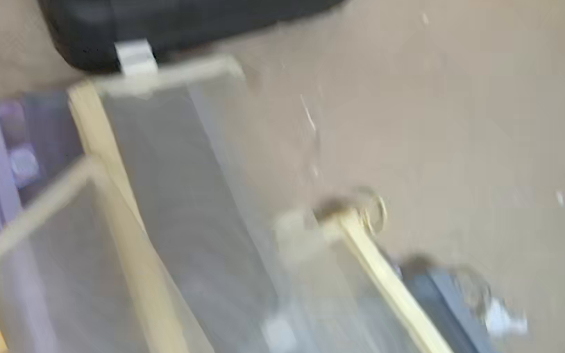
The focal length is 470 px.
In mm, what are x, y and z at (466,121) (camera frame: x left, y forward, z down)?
(-134, 400, -41)

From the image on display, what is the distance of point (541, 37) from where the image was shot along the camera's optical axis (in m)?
0.467

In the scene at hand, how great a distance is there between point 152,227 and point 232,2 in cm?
14.6

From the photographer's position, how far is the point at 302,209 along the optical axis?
1.049 ft

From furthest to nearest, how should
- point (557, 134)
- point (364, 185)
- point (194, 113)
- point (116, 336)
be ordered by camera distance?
point (557, 134)
point (364, 185)
point (194, 113)
point (116, 336)

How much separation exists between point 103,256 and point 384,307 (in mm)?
166

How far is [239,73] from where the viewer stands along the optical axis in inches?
12.31

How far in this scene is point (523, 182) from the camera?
0.395 meters

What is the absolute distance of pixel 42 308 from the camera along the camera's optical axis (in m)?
0.227

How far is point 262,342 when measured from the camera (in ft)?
0.839

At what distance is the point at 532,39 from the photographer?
463 mm

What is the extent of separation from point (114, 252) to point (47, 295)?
0.139ft

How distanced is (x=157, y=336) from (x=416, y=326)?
0.502 ft

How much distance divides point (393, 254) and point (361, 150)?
0.232ft

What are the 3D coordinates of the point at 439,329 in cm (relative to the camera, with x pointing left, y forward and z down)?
(-8.7, 31.1, 8.4)

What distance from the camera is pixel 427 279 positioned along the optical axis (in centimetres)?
32.0

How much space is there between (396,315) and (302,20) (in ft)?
0.698

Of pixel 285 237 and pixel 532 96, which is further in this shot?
pixel 532 96

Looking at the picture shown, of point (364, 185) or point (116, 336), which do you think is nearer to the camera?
point (116, 336)

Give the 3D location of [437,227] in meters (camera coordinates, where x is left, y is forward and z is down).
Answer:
(-0.099, 0.354, 0.032)

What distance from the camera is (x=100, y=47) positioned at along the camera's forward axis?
267 mm

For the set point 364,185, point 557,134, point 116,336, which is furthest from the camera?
point 557,134
